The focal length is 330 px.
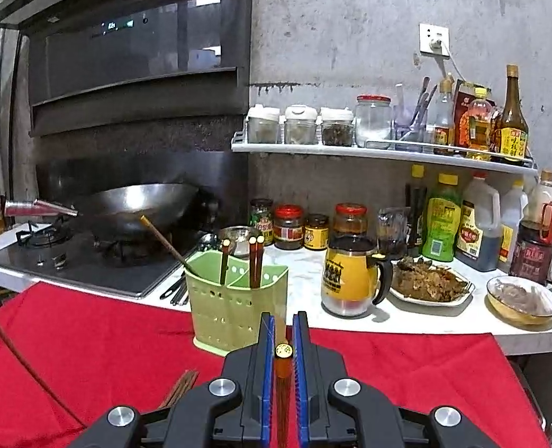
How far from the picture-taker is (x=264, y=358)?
89mm

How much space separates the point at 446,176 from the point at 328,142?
33.0 centimetres

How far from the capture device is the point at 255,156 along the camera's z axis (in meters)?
0.924

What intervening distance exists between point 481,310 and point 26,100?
171.0cm

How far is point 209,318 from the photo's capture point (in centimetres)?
45.5

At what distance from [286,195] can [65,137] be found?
87.0cm

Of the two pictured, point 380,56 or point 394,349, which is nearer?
point 394,349

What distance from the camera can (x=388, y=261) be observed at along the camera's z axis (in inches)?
20.34

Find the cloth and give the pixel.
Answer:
[93,358]

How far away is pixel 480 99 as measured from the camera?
2.207 ft

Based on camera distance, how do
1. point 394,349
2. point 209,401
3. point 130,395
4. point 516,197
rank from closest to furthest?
point 209,401 < point 130,395 < point 394,349 < point 516,197

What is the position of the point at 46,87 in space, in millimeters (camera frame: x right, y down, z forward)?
(-852, -522, 917)

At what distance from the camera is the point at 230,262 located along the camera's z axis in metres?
0.511

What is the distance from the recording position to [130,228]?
2.335 ft

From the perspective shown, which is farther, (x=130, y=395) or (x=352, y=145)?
(x=352, y=145)

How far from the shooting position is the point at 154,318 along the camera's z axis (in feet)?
1.806

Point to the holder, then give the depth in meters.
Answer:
(233, 305), 0.426 meters

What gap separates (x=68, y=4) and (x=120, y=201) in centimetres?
72.1

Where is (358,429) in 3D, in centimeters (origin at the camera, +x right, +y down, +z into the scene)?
(1.8, 4.4, 5.9)
